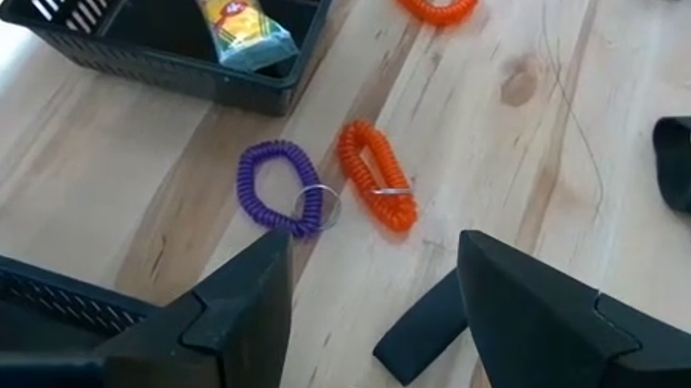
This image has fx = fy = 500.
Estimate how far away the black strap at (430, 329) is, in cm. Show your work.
True size: about 2.2 cm
Edge pixels: (409, 308), (447, 346)
Apparent size = sqrt((447 - 409)^2 + (346 - 308)^2) = 54 px
Distance from the camera = focal length * true size / apparent size = 500 * 2.2 / 54 = 20.4 cm
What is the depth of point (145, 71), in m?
0.259
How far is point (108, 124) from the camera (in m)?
0.276
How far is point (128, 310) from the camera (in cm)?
17.9
